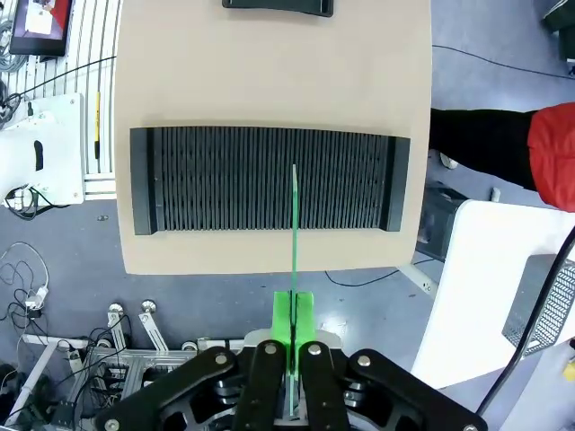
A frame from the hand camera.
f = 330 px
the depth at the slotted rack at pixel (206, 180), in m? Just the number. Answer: 0.523
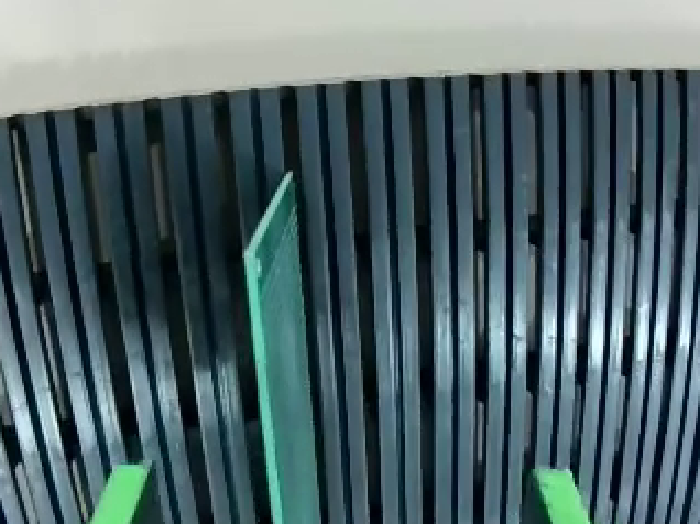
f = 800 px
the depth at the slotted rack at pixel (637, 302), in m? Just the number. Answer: 0.220
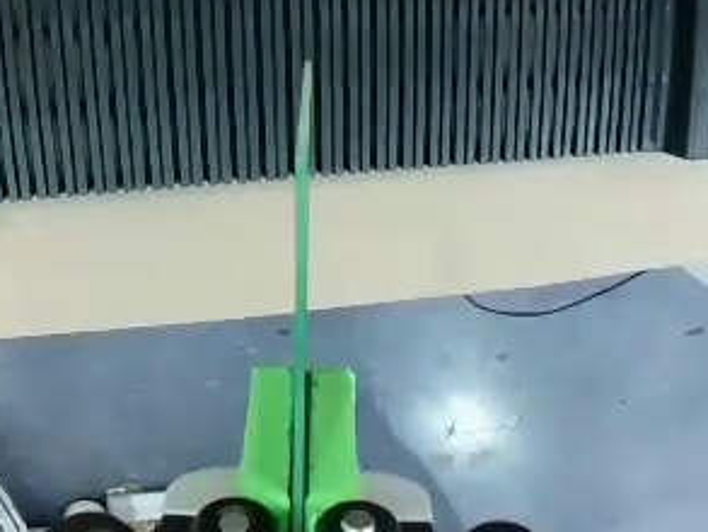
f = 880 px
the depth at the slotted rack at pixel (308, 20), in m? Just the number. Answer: 0.445
